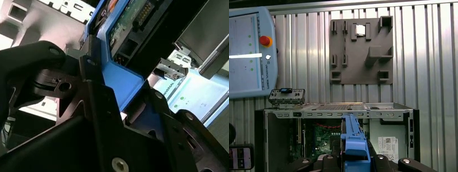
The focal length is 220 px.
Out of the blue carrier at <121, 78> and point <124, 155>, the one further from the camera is the blue carrier at <121, 78>.
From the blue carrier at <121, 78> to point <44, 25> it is 36.3 cm.
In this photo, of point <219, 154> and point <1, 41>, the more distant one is point <1, 41>.
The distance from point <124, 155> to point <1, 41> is 45.2 cm.
